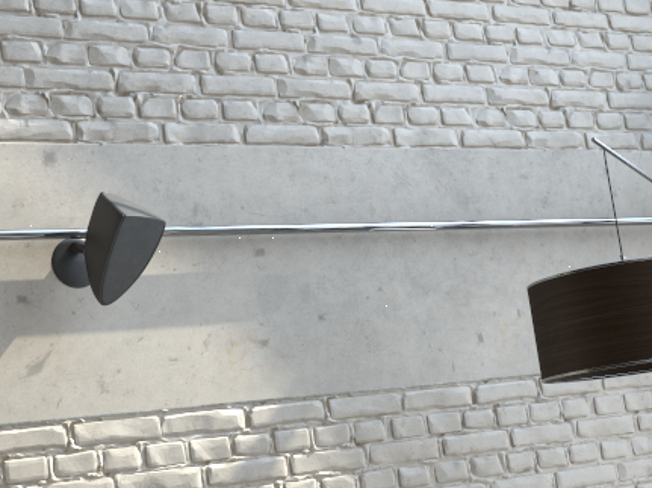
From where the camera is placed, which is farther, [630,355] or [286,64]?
[286,64]

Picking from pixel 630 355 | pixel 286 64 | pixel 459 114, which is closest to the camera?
pixel 630 355

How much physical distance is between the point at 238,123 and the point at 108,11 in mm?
515

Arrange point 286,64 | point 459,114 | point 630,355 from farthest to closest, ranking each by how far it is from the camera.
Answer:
point 459,114 → point 286,64 → point 630,355

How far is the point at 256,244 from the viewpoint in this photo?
4.04m

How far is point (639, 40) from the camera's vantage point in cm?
504

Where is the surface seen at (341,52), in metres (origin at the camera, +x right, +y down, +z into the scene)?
(0.05, -0.63, 4.35)

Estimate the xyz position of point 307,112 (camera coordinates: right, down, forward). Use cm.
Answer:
(-6, -42, 423)

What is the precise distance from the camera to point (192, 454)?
12.4 ft

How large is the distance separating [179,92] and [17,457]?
3.89 feet

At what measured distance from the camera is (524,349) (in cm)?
445

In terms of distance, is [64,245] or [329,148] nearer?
[64,245]

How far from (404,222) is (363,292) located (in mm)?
265

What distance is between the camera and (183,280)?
12.8 feet

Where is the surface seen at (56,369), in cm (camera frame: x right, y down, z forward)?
(-73, 34, 365)

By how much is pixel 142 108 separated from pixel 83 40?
26 cm

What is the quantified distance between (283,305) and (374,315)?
321 millimetres

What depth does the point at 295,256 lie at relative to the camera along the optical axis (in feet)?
13.4

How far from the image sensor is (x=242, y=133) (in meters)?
4.11

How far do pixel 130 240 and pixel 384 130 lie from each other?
1.16m

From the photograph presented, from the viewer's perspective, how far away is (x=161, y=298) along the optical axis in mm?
3845

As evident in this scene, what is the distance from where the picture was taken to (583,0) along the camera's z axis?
194 inches

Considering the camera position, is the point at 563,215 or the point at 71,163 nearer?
the point at 71,163
